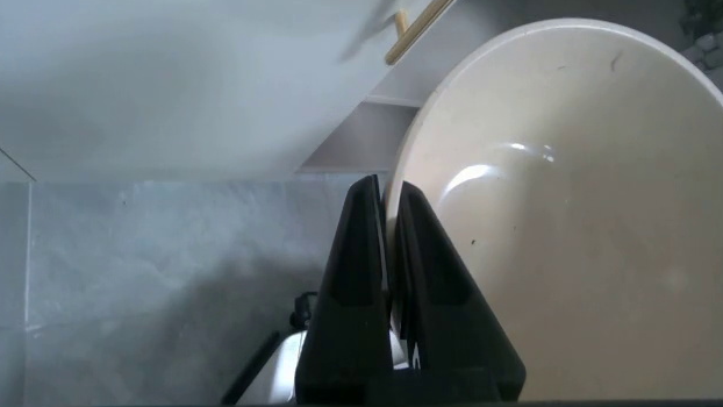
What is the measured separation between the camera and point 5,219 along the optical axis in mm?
535

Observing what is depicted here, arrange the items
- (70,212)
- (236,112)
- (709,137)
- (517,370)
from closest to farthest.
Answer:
(517,370), (709,137), (236,112), (70,212)

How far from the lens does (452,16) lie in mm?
607

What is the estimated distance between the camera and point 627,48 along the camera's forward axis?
0.122 meters

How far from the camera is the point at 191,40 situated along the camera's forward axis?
11.26 inches

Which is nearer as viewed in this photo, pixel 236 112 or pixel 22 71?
pixel 22 71

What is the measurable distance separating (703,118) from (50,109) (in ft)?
1.537

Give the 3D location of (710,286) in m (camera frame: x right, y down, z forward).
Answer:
(0.126, 0.030, 0.134)

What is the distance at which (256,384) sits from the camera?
0.526 m

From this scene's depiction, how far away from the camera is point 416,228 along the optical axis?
92 mm

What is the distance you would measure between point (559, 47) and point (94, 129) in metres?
0.456

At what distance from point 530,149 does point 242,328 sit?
705mm

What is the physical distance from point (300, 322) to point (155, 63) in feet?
1.383

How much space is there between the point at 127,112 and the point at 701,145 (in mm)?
439

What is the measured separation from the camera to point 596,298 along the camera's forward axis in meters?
0.154

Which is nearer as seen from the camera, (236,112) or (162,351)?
(236,112)

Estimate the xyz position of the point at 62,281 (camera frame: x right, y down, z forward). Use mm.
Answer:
(-506, 133, 622)

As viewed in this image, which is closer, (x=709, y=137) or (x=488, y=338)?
(x=488, y=338)

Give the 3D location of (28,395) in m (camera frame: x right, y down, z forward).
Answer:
(-0.523, 0.303, 0.574)

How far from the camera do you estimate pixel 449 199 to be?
159 millimetres

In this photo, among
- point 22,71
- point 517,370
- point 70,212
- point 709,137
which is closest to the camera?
point 517,370

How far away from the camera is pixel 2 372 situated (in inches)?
20.23

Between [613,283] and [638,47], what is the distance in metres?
0.091
